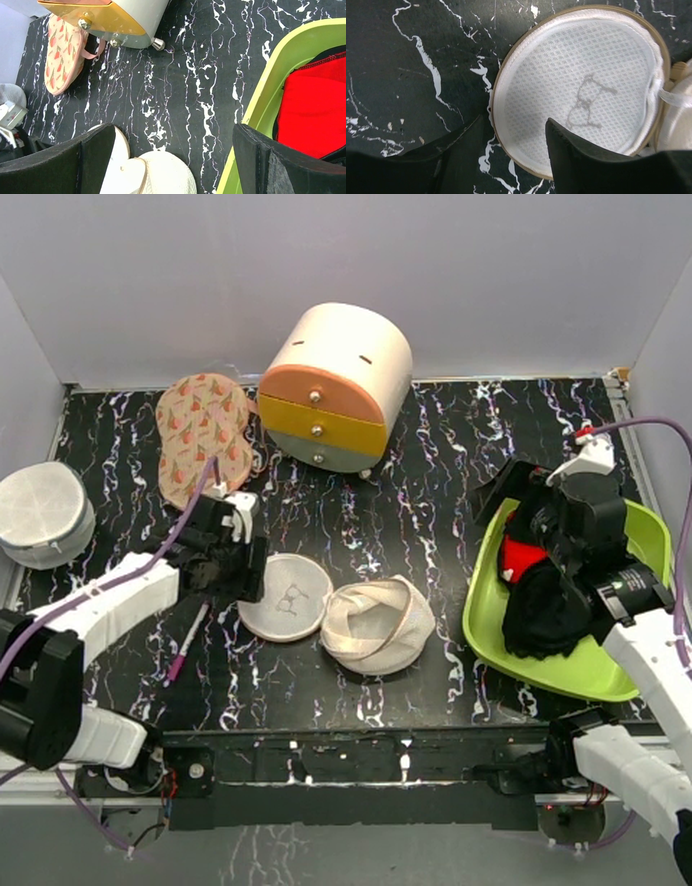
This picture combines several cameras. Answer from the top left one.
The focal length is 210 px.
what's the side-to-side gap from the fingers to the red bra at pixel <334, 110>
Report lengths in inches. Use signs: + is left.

-7.6

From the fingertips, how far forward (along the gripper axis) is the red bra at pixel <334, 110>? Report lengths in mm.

71

